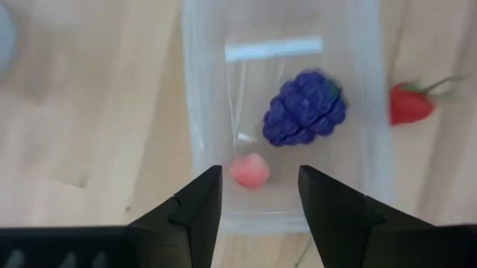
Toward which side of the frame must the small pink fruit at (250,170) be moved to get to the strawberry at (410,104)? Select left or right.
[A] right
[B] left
[A] right
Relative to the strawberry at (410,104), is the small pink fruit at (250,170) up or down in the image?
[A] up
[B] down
[B] down
